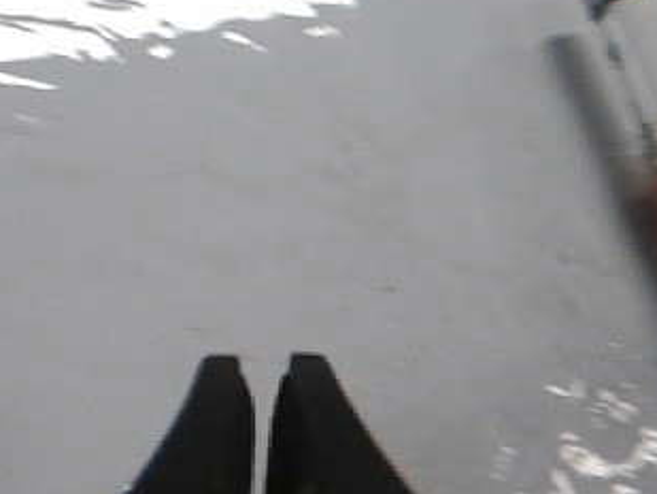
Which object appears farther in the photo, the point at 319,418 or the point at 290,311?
the point at 290,311

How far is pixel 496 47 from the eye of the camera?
0.274 m

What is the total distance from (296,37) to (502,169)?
6.1 cm

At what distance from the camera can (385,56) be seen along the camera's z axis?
10.23 inches

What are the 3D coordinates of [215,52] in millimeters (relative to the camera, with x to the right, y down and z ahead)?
(-26, -45, 241)

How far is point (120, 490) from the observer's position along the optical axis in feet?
0.687

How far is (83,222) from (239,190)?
0.036m

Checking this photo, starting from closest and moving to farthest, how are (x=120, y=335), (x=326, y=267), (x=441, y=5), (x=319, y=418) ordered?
(x=319, y=418)
(x=120, y=335)
(x=326, y=267)
(x=441, y=5)

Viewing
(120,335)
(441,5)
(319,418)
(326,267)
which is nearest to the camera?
(319,418)

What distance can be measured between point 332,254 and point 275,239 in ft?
0.046

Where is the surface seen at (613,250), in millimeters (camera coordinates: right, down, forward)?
(71, 0, 271)

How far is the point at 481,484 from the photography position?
0.240 metres

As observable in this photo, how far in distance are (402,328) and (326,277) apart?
0.83 inches

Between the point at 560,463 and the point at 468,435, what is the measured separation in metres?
0.023

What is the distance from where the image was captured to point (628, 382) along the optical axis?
26.2cm

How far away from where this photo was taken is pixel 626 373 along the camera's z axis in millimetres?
262

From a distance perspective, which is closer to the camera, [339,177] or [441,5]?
[339,177]

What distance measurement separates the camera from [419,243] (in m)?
0.250

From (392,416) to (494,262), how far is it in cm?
4.7

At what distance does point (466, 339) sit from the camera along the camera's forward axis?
0.248 m

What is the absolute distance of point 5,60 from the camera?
221mm

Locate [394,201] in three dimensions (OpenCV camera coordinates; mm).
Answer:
(16, -11, 250)

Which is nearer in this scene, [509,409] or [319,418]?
[319,418]
